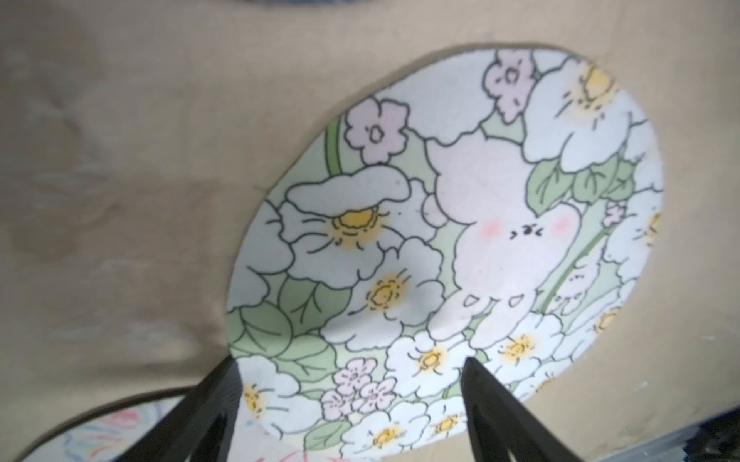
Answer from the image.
[request] i need the depth for the flower-and-bunny coaster at (441, 248)
[A] 13.9cm
[B] 5.4cm
[C] 8.7cm
[D] 3.4cm
[reply] [C]
[request] Range to pixel (101, 352)?
[A] 4.1cm
[B] 7.8cm
[C] 14.9cm
[reply] [B]
[request] Which is further into the scene, pixel (440, 438) or pixel (348, 425)?
[A] pixel (440, 438)
[B] pixel (348, 425)
[reply] [A]
[request] Depth of pixel (520, 23) from the viewer?
[A] 1.7cm
[B] 12.3cm
[C] 3.2cm
[D] 6.3cm
[reply] [D]
